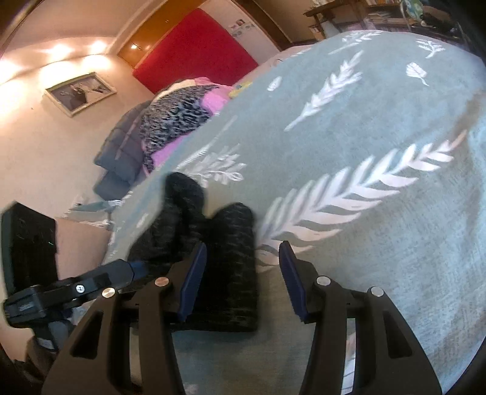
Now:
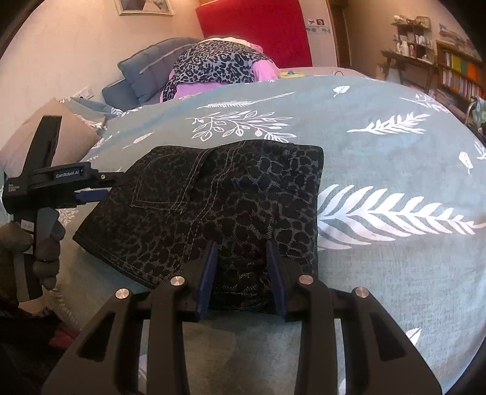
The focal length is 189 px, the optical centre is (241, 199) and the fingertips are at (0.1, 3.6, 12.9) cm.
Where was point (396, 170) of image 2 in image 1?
[337, 142]
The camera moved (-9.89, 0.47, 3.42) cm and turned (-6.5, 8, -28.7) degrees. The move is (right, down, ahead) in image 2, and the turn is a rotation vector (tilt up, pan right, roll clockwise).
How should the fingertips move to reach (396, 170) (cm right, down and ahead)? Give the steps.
Match in image 1: (337, 142)
Lens distortion: too large to triangulate
Depth by eye ≈ 20.3 cm
Right of the camera ≈ 22.6 cm
Down from the camera ≈ -4.3 cm
Offset = (right, down, depth) - fingertips = (22.6, -4.3, 20.3) - (0.1, 3.6, 12.9) = (22.5, -7.9, 7.4) cm
Would closing now pinch that exact spot? no
